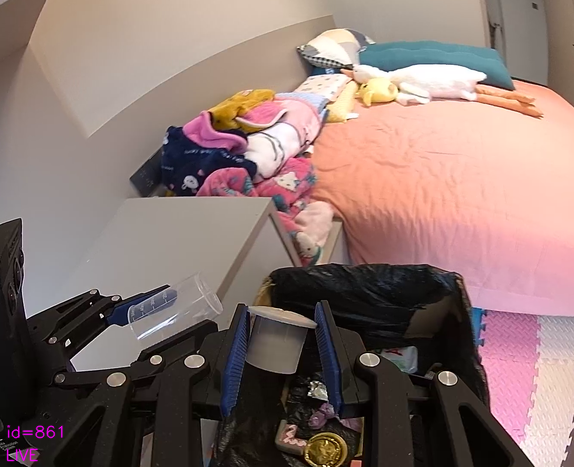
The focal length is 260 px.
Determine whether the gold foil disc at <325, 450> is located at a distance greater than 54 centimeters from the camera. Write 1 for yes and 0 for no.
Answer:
0
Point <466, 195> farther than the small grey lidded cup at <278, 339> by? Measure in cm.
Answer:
54.3 centimeters.
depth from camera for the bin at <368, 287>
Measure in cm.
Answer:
38.9 centimeters.
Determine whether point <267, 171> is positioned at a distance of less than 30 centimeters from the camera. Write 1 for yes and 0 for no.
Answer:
0
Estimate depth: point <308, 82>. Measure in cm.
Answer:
139.6 centimeters.
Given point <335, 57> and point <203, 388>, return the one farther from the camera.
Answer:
Point <335, 57>.
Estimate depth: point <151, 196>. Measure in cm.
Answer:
71.5 centimeters.
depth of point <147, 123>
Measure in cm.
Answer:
66.9 centimeters.
